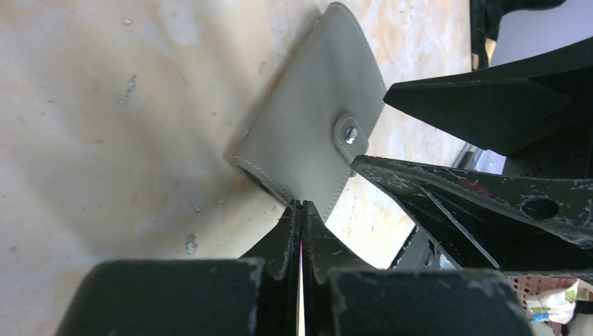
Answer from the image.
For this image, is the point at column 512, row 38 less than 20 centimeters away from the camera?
No
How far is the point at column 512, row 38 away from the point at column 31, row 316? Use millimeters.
Estimated: 728 millimeters.
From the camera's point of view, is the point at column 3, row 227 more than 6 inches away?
No
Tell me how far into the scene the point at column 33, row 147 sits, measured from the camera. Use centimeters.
That's 8.4 centimeters.
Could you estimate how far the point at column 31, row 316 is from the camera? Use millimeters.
Its depth is about 89 millimeters.
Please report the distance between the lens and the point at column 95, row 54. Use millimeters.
Depth: 92 millimeters.
